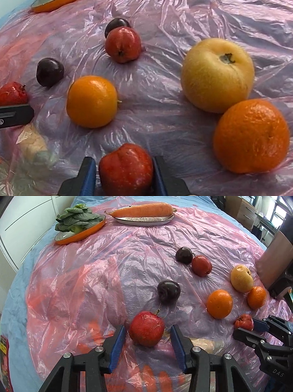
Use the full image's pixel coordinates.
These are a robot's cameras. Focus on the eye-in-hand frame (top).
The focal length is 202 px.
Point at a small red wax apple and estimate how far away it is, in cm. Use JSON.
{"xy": [125, 171], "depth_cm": 9.8}
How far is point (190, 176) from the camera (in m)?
0.105
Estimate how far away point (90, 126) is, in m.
0.140
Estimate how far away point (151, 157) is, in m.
0.110
